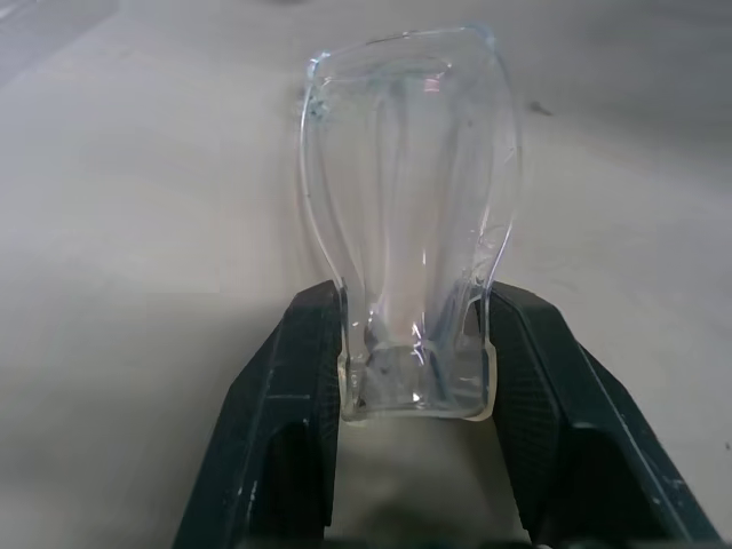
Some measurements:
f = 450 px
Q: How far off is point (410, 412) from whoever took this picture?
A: 9.5 cm
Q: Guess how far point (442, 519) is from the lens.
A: 8.2 cm
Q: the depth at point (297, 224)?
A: 12.1 cm
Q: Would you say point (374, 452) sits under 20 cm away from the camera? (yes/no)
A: Yes
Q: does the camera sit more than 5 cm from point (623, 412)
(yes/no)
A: Yes
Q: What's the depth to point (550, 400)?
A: 6.3 cm
